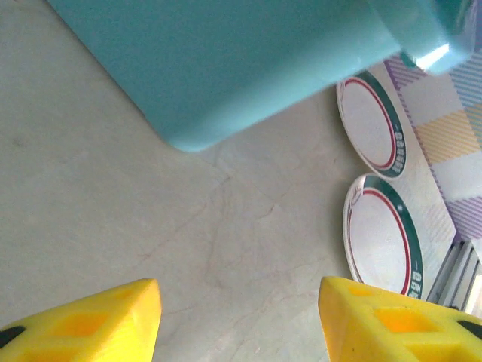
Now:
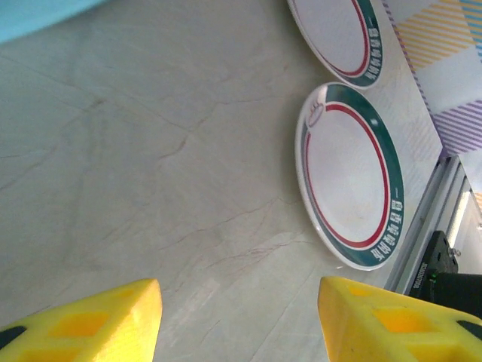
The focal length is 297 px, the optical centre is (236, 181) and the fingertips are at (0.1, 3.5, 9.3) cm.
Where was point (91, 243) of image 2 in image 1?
[219, 269]
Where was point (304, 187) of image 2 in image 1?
[349, 250]
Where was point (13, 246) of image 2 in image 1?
[182, 264]
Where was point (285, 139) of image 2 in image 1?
[334, 213]
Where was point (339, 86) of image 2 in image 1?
[374, 177]
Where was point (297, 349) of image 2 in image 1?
out of view
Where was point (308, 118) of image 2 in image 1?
[351, 199]
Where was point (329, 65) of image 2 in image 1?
[366, 160]
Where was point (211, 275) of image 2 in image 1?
[283, 306]
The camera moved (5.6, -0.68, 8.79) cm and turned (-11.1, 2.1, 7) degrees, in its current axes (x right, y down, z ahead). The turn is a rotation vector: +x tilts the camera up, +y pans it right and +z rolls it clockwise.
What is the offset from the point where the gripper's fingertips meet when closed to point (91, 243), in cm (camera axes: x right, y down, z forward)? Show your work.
In image 1: (219, 269)
Lens distortion: small
Corrected for the turn = (219, 269) rotated by (11.1, -2.1, -7) degrees = (216, 211)
Parallax in x = 216 - 91 = 125 px
Pixels from centre = 216 - 236 = -20 px
Depth = (focal length * move right - pixels from centre * move ahead) / parallax = (297 * 5.6 - (-20) * 8.79) / 125 = (1663.2 - (-175.8)) / 125 = 1839 / 125 = 14.7 cm
Right of the camera = (x - centre x) * depth / focal length = (91 - 236) * 14.7 / 297 = -7.2 cm
Down from the camera = (y - centre y) * depth / focal length = (243 - 181) * 14.7 / 297 = 3.1 cm
From the fingertips = (right, down, depth) - fingertips = (-7.2, 3.1, 14.7) - (0.1, 3.5, 9.3) = (-7.3, -0.4, 5.4) cm
Between the fingers? no
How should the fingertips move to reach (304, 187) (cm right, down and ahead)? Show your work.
In image 1: (349, 250)
Lens distortion: small
Corrected for the turn = (349, 250) rotated by (11.1, -2.1, -7) degrees = (338, 178)
Parallax in x = 338 - 304 = 34 px
Pixels from centre = 338 - 236 = 102 px
Depth = (focal length * move right - pixels from centre * move ahead) / parallax = (297 * 5.6 - 102 * 8.79) / 34 = (1663.2 - 896.58) / 34 = 766.62 / 34 = 22.5 cm
Right of the camera = (x - centre x) * depth / focal length = (304 - 236) * 22.5 / 297 = 5.2 cm
Down from the camera = (y - centre y) * depth / focal length = (187 - 181) * 22.5 / 297 = 0.5 cm
From the fingertips = (right, down, depth) - fingertips = (5.2, 0.5, 22.5) - (0.1, 3.5, 9.3) = (5.1, -3.0, 13.2) cm
Between the fingers? no
